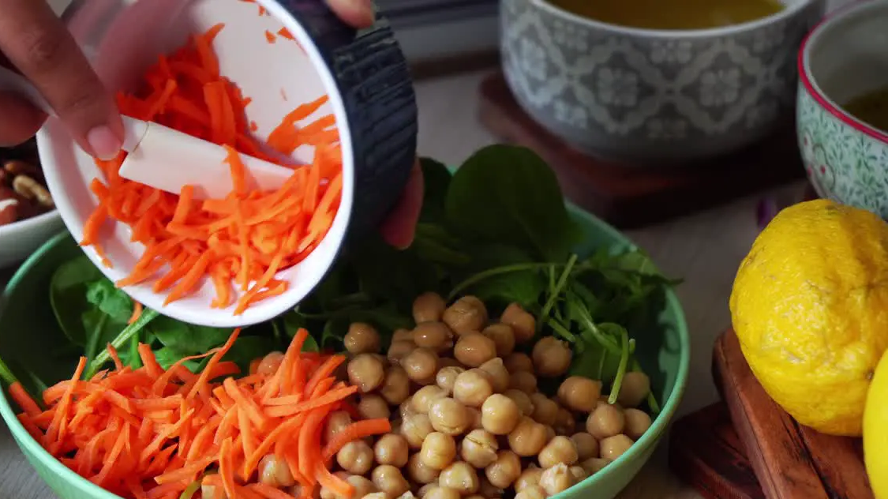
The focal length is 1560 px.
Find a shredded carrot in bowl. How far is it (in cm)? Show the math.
Pixel: (232, 219)
Edges: (192, 36), (242, 312)
Size in pixels = sqrt((242 - 192)**2 + (312 - 36)**2) = 280 px
Physical size ~ 9.3 cm
Distance from the camera = focal length * physical size / size in pixels = 1560 * 9.3 / 280 = 51.8 cm
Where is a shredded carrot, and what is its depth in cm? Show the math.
Pixel: (202, 430)
Edges: (20, 421), (387, 430)
Size in pixels = sqrt((387 - 20)**2 + (430 - 421)**2) = 367 px
Physical size ~ 11.6 cm
Distance from the camera = focal length * physical size / size in pixels = 1560 * 11.6 / 367 = 49.3 cm
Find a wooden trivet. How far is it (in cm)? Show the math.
Pixel: (641, 181)
Edges: (486, 126), (801, 178)
Size in pixels = sqrt((801 - 486)**2 + (178 - 126)**2) = 319 px
Physical size ~ 13.1 cm
Distance from the camera = focal length * physical size / size in pixels = 1560 * 13.1 / 319 = 64.1 cm
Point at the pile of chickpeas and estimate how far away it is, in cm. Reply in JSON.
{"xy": [455, 426], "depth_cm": 48.5}
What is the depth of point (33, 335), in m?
0.556
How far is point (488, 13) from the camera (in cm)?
74.5
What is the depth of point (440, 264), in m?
0.568
